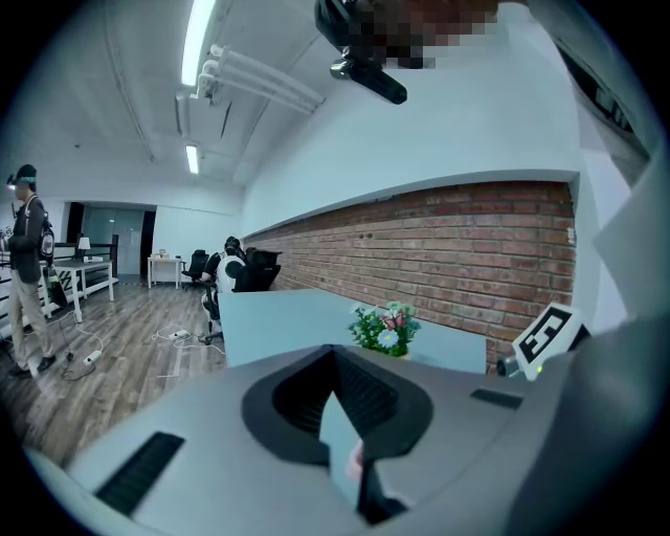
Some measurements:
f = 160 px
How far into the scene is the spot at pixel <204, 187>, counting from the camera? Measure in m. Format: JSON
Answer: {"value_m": 3.45}
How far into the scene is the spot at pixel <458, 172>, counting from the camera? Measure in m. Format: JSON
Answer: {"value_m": 0.49}
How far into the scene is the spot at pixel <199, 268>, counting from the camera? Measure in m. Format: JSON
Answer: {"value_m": 3.49}
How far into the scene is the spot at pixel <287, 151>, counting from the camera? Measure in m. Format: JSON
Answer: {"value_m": 1.83}
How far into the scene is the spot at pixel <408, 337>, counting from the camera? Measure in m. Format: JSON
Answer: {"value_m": 0.30}
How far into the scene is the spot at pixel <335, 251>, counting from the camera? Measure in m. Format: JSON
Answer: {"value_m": 1.26}
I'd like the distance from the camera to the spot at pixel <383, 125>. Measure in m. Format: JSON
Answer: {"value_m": 0.75}
